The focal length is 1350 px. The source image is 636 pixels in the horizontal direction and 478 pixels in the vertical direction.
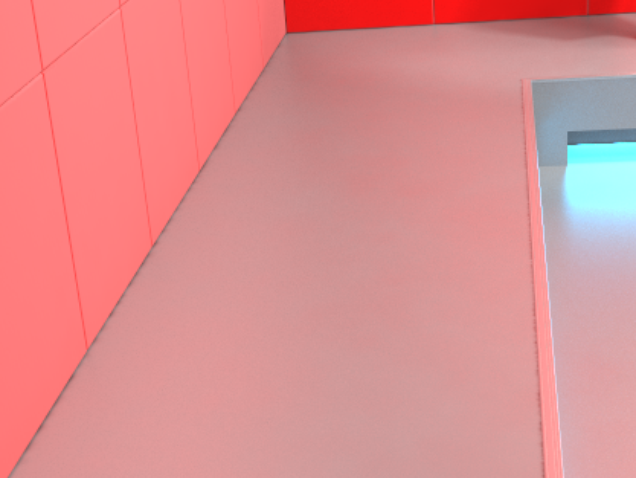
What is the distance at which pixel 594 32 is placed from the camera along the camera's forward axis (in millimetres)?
4304

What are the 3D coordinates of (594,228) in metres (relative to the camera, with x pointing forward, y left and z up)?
(3.43, -0.69, 0.02)

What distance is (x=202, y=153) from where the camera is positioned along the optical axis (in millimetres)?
3319

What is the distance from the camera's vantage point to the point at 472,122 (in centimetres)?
349

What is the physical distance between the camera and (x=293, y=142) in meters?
3.46

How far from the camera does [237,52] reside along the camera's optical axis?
12.5ft

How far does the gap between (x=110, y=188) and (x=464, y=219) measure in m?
0.76

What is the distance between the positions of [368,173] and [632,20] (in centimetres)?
161

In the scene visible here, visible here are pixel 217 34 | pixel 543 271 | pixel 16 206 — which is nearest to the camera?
pixel 16 206

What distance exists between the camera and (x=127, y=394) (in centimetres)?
219

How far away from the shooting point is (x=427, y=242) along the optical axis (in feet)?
8.97

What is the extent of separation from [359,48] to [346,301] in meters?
2.03

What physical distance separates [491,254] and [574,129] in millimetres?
1322

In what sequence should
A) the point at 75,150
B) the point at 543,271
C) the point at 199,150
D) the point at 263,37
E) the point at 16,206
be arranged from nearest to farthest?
the point at 16,206
the point at 75,150
the point at 543,271
the point at 199,150
the point at 263,37

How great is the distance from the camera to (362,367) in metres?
2.22

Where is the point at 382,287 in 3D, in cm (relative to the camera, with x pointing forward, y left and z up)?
(253, -12, -9)

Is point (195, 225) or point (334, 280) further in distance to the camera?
point (195, 225)

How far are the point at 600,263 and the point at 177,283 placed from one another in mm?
1102

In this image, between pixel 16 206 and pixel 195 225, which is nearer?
pixel 16 206

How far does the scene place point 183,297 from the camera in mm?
2563

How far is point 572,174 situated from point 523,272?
1.34m

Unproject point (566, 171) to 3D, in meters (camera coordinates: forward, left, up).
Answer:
(3.86, -0.70, 0.19)

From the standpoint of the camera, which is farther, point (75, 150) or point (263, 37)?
point (263, 37)
